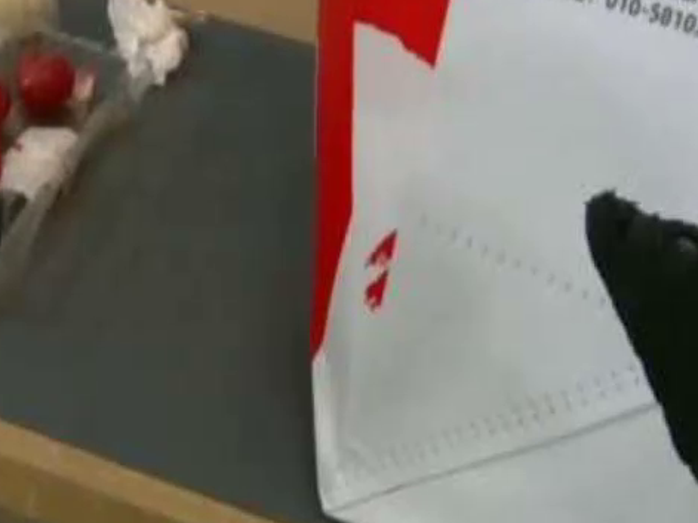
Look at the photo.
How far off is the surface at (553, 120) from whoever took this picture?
21.5 cm
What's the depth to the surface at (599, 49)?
20.7 cm
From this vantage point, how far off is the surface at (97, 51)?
44.2 cm
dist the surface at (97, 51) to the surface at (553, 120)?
32.2 cm
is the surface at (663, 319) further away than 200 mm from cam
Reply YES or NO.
NO
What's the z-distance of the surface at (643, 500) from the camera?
24.5 cm
